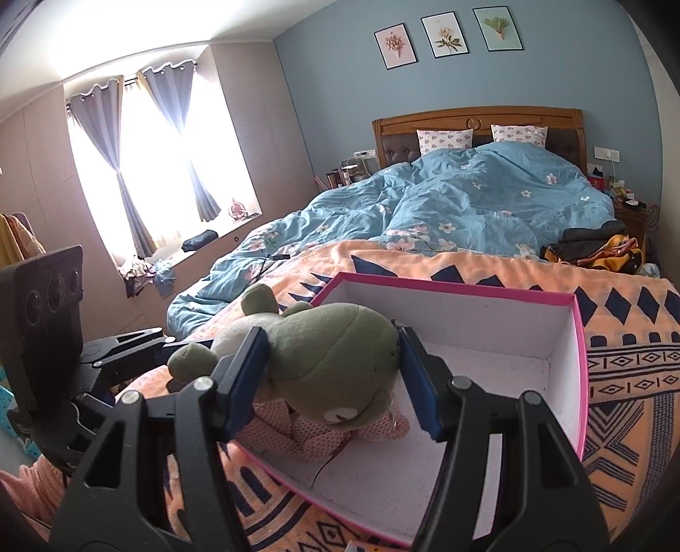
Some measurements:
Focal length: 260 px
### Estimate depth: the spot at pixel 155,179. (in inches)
About 72.9 inches.

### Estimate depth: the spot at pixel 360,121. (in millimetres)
About 2181 millimetres.

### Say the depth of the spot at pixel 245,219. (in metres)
About 2.429 metres.

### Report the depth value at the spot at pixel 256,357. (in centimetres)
About 9.6 centimetres.

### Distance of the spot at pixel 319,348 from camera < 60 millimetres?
No.

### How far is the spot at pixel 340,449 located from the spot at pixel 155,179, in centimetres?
About 245.5 centimetres.

